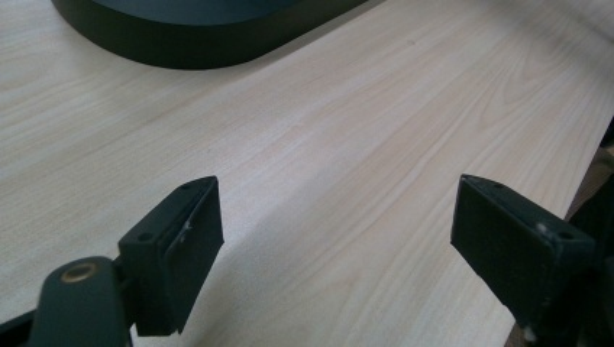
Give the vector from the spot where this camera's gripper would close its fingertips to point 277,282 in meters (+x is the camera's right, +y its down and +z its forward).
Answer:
(-0.022, 0.038, 0.017)

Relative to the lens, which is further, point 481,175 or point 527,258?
point 481,175

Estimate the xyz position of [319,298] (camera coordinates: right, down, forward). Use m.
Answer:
(0.005, 0.052, 0.131)

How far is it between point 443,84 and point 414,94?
3.0cm

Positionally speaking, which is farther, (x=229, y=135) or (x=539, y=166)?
(x=539, y=166)

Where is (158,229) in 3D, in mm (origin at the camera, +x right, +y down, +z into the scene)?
(-31, 12, 66)

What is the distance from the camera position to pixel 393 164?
174mm

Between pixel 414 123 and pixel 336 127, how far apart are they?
0.053 metres

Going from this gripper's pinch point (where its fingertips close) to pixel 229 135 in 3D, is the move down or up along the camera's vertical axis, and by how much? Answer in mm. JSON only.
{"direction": "up", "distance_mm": 27}

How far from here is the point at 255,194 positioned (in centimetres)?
14.7

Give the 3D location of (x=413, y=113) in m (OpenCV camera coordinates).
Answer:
(0.067, -0.038, 0.198)

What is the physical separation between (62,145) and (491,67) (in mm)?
283

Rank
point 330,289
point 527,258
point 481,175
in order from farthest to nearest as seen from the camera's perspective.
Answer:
point 481,175
point 330,289
point 527,258

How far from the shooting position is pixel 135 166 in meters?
0.140

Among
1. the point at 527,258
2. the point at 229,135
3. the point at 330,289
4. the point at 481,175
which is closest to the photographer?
the point at 527,258

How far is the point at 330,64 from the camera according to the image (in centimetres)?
20.3

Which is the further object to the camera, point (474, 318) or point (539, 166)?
point (539, 166)

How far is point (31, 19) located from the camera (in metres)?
0.162

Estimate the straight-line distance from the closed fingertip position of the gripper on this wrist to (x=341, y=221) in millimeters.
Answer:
40

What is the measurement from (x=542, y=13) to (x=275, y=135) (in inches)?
12.58

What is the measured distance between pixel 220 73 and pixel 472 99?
17.1 centimetres

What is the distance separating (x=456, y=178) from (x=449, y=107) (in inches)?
2.22

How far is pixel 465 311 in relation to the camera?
142 millimetres

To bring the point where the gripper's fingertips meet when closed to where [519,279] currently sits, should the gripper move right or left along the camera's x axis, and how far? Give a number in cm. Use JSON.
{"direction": "right", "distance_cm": 4.1}

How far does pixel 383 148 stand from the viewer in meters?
0.178

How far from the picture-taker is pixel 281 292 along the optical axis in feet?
0.422

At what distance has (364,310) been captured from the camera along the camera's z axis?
0.436 feet
